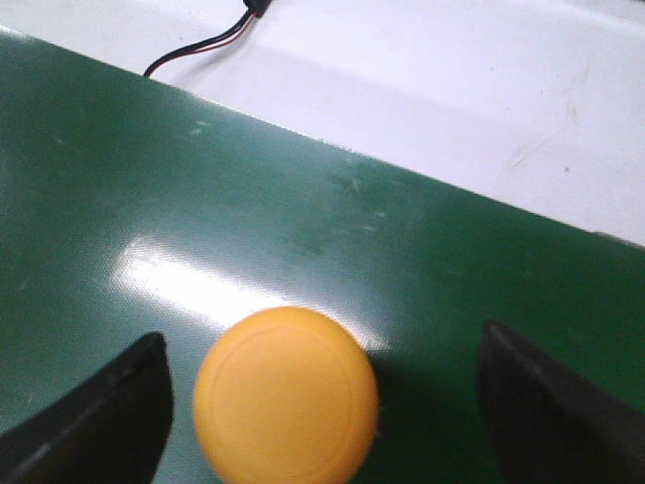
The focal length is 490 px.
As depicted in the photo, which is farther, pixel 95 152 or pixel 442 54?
pixel 442 54

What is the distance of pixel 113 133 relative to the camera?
0.204 m

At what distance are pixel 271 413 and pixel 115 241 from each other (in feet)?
0.376

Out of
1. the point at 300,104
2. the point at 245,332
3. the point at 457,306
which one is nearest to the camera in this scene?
the point at 245,332

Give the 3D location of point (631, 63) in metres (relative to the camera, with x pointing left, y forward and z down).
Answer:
(-0.172, 0.276, -0.092)

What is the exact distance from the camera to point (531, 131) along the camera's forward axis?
26.7cm

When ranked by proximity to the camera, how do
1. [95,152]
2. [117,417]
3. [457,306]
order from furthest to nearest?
[95,152], [457,306], [117,417]

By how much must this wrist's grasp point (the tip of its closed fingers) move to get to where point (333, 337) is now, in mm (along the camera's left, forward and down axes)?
(0, -6, -8)

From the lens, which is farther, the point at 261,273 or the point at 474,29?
the point at 474,29

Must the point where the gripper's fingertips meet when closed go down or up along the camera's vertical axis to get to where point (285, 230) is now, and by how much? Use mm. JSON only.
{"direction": "up", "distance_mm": 32}

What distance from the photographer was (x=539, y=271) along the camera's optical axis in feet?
0.580

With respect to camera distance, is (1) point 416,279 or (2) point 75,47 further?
(2) point 75,47

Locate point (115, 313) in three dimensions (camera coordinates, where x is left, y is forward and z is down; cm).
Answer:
(7.5, 18.3, 3.0)

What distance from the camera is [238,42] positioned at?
296 mm

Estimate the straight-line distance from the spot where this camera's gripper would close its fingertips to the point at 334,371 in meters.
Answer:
0.010

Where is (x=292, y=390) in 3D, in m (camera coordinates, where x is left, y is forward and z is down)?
(0.006, 0.106, 0.034)

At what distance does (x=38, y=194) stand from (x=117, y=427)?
0.139 meters

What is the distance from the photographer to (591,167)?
0.850ft

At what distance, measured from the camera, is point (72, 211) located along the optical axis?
195 mm

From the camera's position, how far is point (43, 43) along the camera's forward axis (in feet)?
0.716

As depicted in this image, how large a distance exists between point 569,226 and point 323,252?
0.090 m

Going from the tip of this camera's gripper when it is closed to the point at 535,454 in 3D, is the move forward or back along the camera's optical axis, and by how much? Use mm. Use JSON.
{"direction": "back", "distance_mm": 22}

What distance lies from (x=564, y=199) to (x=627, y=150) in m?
0.044

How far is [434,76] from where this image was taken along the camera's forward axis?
11.09 inches

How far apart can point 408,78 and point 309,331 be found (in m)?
0.210

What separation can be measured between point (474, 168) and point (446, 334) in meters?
0.119

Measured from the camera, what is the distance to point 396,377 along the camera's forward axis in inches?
6.71
